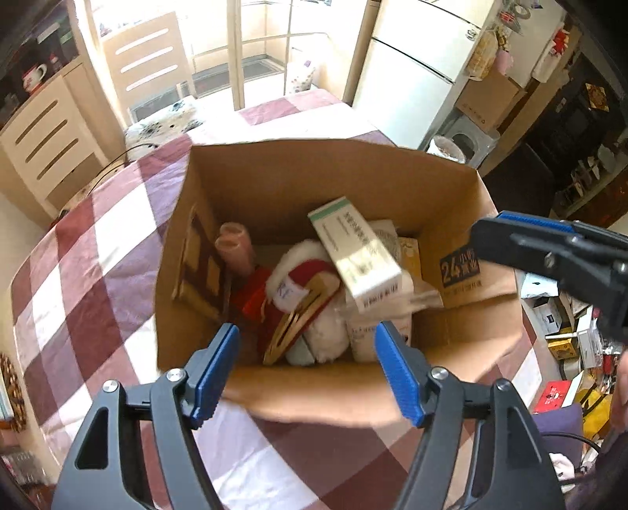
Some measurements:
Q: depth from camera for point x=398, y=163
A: The camera sees point x=398, y=163 at a depth of 0.163 metres.
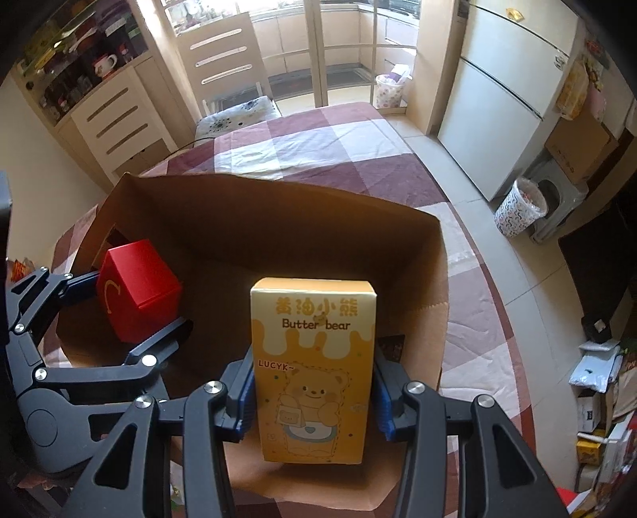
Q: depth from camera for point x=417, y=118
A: The camera sees point x=417, y=118 at a depth of 1.340 metres.
